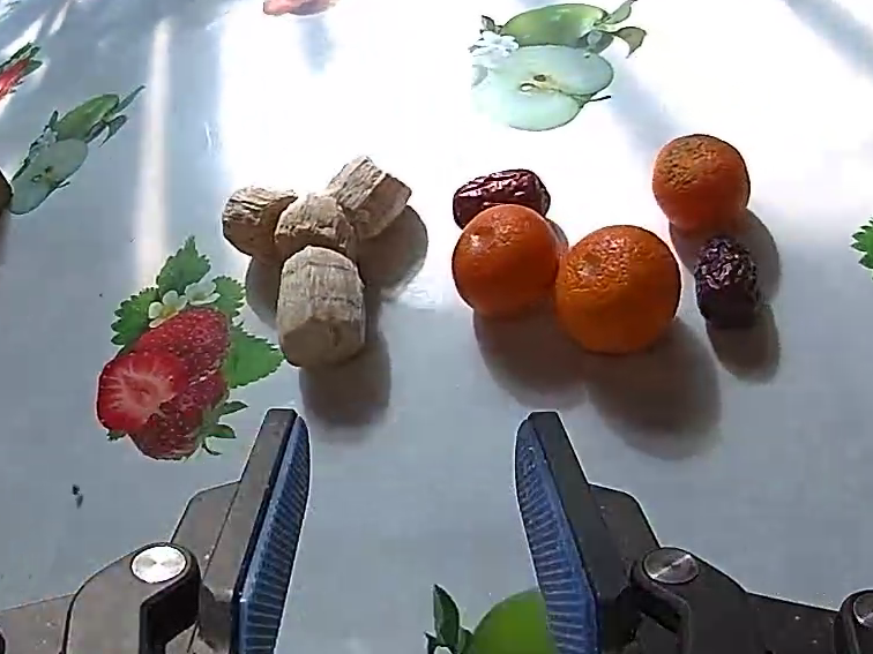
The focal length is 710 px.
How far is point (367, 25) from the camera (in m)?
0.353
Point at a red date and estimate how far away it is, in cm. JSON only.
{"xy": [516, 185], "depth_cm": 22.8}
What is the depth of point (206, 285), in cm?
26.3
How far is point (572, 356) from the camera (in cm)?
20.0
